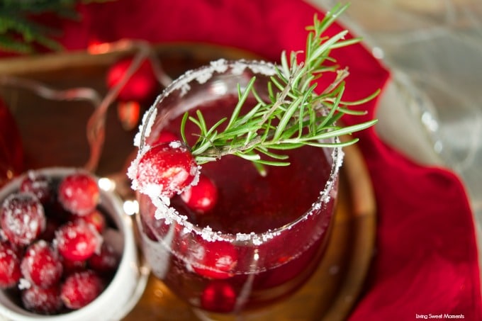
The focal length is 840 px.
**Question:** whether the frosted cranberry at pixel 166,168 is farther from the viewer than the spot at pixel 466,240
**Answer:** no

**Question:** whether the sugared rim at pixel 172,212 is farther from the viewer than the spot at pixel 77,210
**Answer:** no

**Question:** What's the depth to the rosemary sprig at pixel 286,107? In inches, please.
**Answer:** ~12.0 inches

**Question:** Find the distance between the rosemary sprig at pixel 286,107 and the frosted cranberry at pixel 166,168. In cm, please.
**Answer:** ~5.1 centimeters

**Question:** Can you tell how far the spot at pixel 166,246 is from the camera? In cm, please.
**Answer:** ~32.0 centimeters

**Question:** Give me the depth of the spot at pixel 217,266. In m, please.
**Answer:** ~0.310 meters

